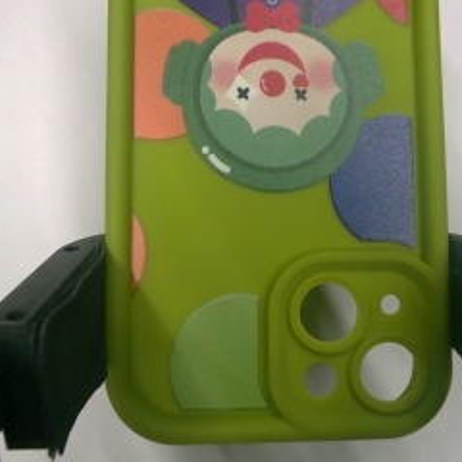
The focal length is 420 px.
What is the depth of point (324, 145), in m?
0.08
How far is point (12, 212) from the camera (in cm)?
14.1
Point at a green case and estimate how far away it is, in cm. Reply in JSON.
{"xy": [278, 216], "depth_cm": 8.2}
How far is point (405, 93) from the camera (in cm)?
8.3
